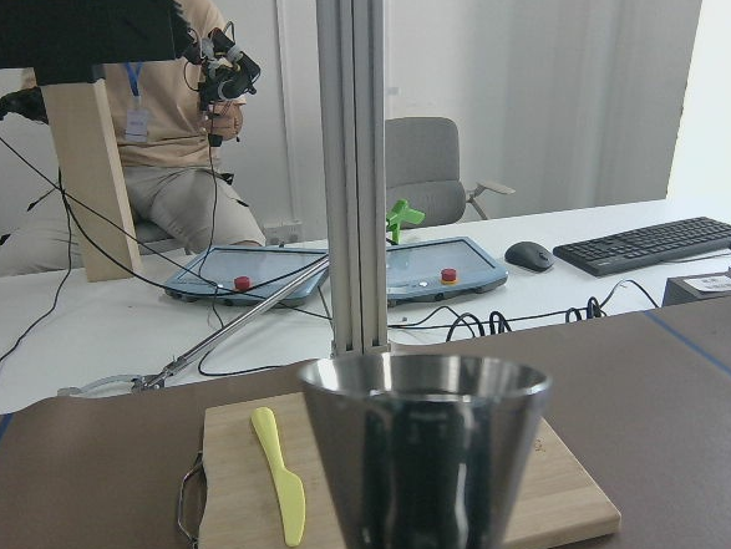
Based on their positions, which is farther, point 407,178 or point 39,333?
point 407,178

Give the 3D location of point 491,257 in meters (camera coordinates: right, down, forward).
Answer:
(0.253, -0.035, 1.163)

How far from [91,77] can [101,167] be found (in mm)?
167

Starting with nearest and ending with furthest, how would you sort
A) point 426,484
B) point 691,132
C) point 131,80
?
point 426,484 < point 131,80 < point 691,132

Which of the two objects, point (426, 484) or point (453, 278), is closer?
point (426, 484)

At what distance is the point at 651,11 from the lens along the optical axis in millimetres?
2144

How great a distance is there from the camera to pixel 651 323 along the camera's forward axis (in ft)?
2.500

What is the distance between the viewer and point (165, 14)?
3.434ft

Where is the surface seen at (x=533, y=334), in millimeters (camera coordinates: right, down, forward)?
(217, 77, 747)

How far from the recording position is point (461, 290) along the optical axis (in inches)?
41.95

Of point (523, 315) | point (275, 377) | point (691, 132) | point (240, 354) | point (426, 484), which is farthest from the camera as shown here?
point (691, 132)

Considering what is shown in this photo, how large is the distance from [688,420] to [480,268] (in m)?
0.570

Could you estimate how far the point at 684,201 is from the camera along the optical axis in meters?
1.555

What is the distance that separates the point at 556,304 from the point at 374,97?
61.2cm

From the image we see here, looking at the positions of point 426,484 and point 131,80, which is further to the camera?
point 131,80

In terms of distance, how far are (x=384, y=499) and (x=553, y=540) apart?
29.5 centimetres

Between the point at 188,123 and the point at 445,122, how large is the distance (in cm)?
100.1

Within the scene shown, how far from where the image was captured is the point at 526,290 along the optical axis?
1.092 m

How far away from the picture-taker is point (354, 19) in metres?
0.546

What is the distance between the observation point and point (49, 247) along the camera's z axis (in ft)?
4.355

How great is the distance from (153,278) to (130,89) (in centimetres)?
63.0

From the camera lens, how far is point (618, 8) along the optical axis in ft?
7.379

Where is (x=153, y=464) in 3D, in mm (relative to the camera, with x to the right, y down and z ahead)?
(-203, 183, 557)
